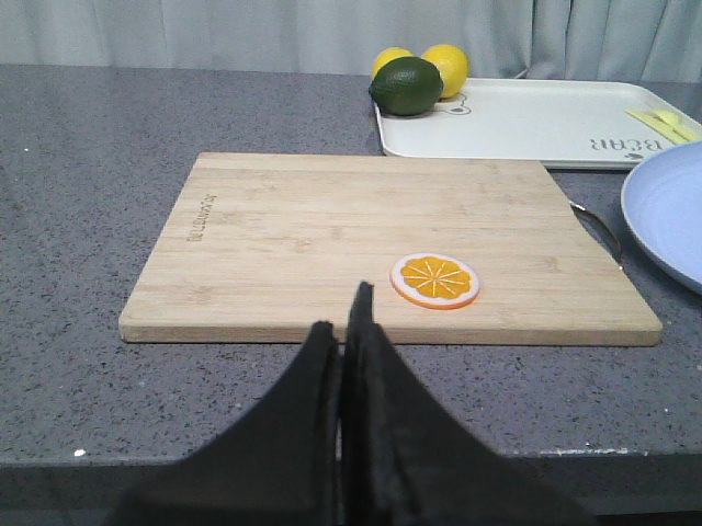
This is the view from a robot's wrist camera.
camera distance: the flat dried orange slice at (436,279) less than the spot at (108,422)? no
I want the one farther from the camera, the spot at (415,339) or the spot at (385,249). spot at (385,249)
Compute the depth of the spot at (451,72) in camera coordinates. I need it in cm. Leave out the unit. 67.3
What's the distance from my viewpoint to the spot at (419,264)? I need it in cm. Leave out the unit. 36.7
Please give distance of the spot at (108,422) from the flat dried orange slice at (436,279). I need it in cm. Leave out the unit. 20.6
